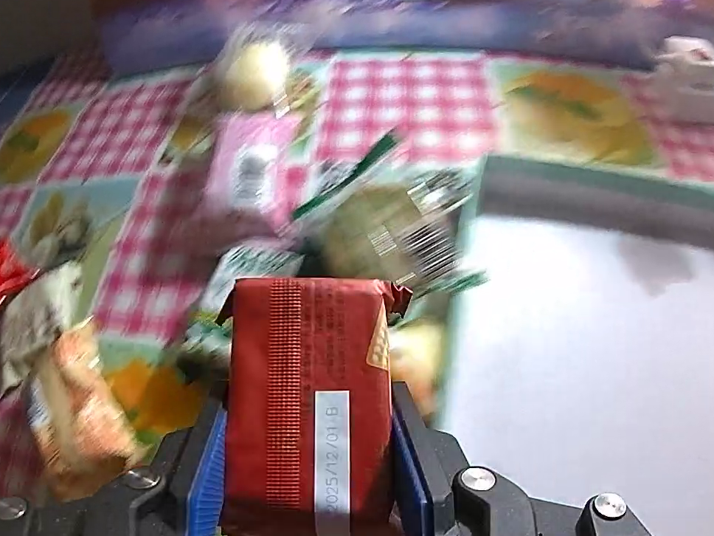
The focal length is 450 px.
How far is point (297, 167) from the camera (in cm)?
28.3
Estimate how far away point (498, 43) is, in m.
0.31
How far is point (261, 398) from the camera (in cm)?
10.1
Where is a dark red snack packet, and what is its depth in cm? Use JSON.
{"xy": [310, 474], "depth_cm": 9.2}
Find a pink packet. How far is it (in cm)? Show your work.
Pixel: (244, 197)
Edge pixels: (207, 179), (287, 185)
Size in the image = sqrt((287 - 207)^2 + (185 - 179)^2) = 80 px
Physical size: about 4.4 cm
Depth = focal length * physical size / size in the image = 450 * 4.4 / 80 = 24.8 cm
